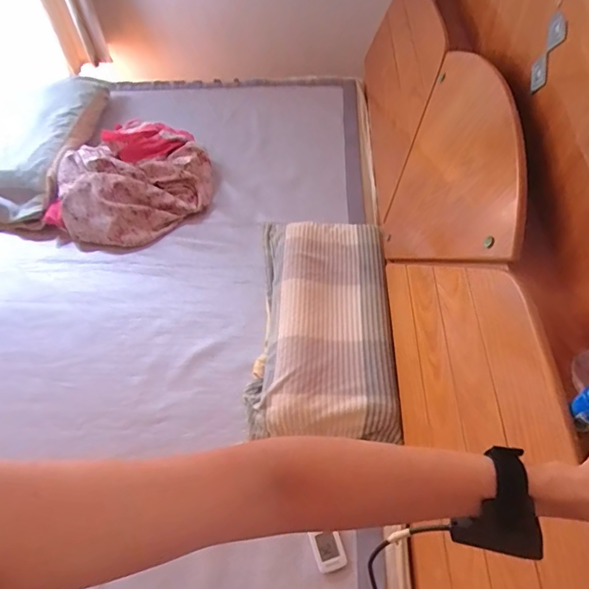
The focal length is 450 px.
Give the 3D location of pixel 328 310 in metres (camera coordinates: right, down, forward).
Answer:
(0.080, 0.038, 1.048)

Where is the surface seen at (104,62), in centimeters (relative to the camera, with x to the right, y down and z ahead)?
(-86.4, -105.4, 202.8)

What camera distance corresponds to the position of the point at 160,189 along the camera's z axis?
53.23 inches

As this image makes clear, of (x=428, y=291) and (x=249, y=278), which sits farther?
(x=249, y=278)

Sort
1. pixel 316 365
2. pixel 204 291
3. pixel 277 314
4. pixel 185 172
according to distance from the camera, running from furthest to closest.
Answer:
pixel 185 172 > pixel 204 291 > pixel 277 314 > pixel 316 365

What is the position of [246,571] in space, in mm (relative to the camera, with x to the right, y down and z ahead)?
(-86, 497, 800)

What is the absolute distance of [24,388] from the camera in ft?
3.466

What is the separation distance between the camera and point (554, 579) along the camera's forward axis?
502mm

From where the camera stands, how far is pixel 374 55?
164.2 cm

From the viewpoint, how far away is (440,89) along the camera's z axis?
1061mm

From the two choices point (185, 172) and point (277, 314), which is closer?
point (277, 314)

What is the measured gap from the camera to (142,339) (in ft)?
3.599

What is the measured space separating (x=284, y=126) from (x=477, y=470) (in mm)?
1647

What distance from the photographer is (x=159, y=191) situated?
53.06 inches

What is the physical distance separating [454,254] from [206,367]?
1.977 ft

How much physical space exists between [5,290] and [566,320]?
1.275m

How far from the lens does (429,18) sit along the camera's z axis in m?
1.226

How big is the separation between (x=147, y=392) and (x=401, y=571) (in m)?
0.624

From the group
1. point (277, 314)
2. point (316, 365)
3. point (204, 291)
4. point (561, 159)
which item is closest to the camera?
point (561, 159)

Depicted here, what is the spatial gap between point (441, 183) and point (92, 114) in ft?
3.980

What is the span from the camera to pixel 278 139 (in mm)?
1762

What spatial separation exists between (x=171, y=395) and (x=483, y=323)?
0.670 metres
